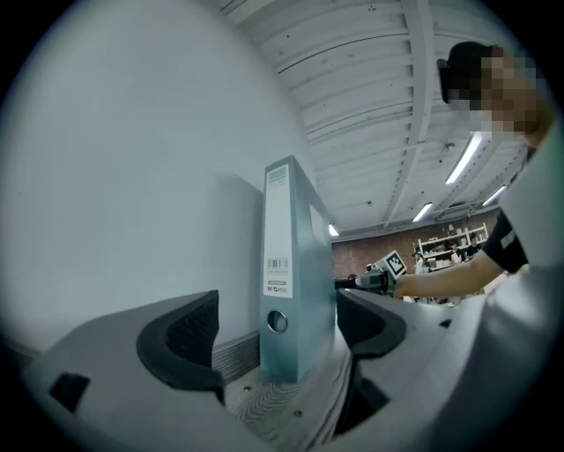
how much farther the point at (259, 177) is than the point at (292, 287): 130 millimeters
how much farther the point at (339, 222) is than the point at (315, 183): 3557 millimeters
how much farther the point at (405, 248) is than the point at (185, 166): 3797 millimeters
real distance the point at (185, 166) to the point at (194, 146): 38 millimeters
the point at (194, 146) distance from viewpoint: 153 millimeters
